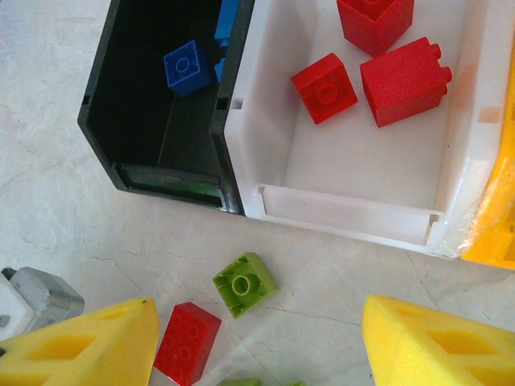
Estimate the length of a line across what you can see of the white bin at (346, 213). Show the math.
Physical size ≈ 12.0 cm
Edge pixels: (235, 83), (500, 132)
Apparent size = √((500 − 235)² + (132 − 83)²) = 269 px
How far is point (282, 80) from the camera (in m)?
0.20
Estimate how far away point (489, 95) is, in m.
0.12
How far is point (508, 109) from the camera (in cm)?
11.7
